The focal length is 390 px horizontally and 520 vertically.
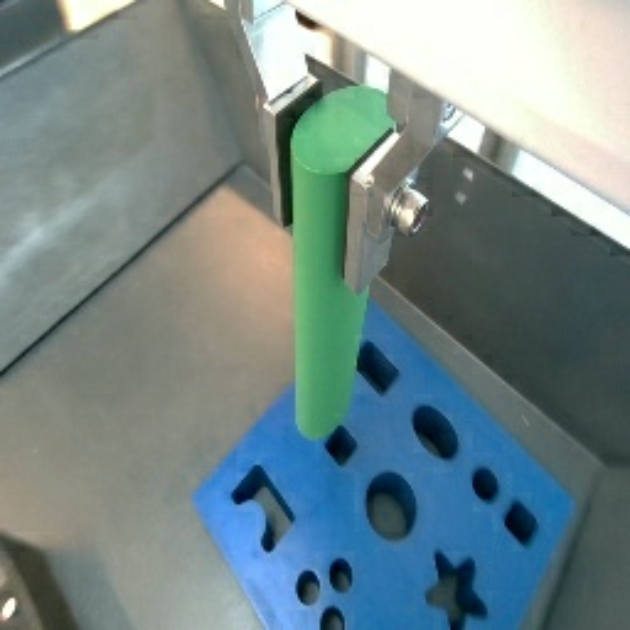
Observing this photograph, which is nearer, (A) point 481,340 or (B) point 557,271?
(B) point 557,271

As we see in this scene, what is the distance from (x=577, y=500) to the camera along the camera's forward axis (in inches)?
14.26

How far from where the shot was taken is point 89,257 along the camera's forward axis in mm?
494

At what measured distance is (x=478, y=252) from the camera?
0.390 meters

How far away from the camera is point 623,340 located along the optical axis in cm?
32.9

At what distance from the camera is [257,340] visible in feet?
1.479

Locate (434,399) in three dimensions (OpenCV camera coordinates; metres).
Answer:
(0.118, 0.060, 0.358)

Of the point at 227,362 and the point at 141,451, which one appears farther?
the point at 227,362

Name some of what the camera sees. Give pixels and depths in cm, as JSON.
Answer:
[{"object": "rod", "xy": [333, 259], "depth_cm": 13.7}, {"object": "block", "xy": [407, 505], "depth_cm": 34.4}]

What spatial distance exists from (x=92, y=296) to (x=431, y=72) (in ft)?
1.674

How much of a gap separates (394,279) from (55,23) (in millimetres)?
645

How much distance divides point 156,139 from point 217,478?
39.9 cm

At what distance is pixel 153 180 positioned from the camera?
54.1 cm

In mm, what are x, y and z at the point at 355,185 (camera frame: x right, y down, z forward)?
(14, -28, 110)

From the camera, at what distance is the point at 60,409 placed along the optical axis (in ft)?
1.375

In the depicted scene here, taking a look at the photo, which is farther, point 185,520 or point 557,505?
point 185,520

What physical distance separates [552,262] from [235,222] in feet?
1.243

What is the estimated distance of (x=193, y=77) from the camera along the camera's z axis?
57.4 cm
